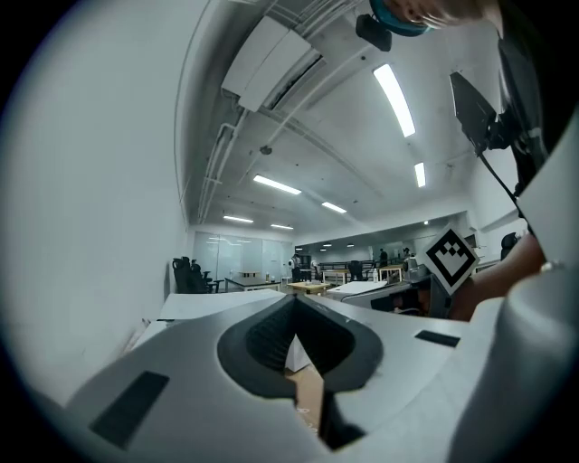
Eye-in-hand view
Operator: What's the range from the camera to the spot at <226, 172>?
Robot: The spot at <226, 172> sits about 355.2 cm away.
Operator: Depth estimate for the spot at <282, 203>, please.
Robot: Looks like 556.0 cm.
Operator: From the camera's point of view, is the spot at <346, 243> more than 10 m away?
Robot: no
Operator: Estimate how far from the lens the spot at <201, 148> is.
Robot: Close to 236.5 cm.
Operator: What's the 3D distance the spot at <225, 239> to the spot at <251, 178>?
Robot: Estimated: 249.7 cm.
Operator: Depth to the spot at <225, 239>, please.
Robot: It's about 488.8 cm away.
